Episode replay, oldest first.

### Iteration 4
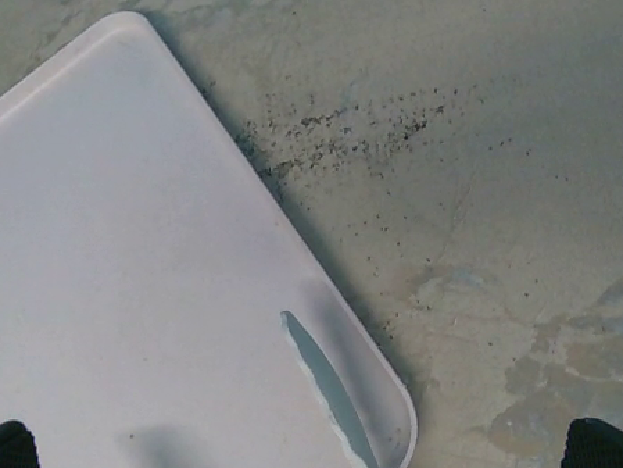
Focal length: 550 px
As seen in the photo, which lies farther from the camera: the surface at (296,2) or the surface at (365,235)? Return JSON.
{"estimate": "surface at (296,2)"}
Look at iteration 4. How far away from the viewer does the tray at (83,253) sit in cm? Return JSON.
{"estimate_cm": 35.7}
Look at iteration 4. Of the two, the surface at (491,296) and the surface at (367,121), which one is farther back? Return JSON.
{"estimate": "surface at (367,121)"}

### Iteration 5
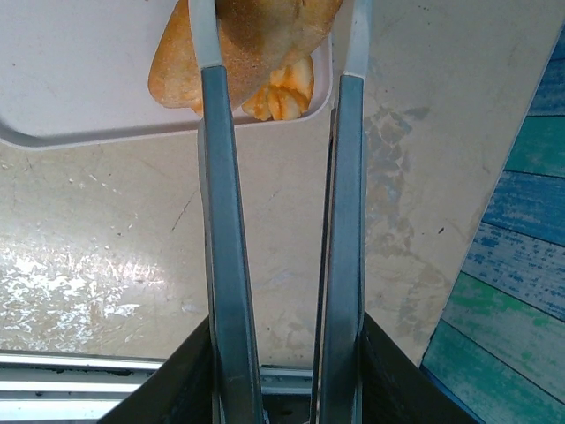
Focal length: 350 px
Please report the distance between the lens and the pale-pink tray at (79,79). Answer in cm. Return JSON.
{"estimate_cm": 25.0}
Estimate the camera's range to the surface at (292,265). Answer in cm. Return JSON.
{"estimate_cm": 35.9}
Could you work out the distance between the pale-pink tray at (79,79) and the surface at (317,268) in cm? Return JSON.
{"estimate_cm": 27.1}
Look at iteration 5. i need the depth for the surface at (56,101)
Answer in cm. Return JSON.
{"estimate_cm": 24.8}

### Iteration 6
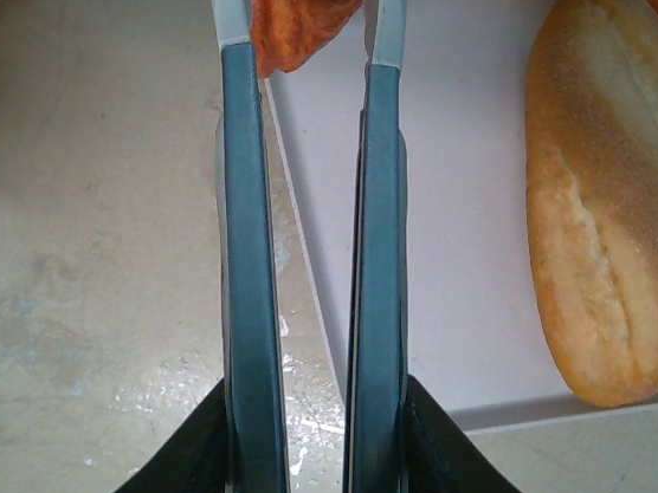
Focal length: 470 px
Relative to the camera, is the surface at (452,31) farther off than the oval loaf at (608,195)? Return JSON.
{"estimate": true}
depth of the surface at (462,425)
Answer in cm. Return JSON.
{"estimate_cm": 26.5}
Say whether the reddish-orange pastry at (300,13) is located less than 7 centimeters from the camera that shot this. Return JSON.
{"estimate": false}
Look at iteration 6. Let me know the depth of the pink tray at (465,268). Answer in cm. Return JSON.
{"estimate_cm": 25.7}
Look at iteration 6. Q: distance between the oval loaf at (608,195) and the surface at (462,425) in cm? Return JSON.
{"estimate_cm": 14.6}
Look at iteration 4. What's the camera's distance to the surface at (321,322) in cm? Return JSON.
{"estimate_cm": 29.9}
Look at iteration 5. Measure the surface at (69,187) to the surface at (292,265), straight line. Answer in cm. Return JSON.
{"estimate_cm": 21.2}
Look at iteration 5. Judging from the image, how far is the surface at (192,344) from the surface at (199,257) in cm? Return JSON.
{"estimate_cm": 25.4}
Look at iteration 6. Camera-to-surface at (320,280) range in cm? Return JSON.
{"estimate_cm": 26.6}
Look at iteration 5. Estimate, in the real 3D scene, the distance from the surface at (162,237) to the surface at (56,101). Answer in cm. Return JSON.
{"estimate_cm": 13.0}
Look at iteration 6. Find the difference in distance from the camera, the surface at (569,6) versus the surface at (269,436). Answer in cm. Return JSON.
{"estimate_cm": 13.7}
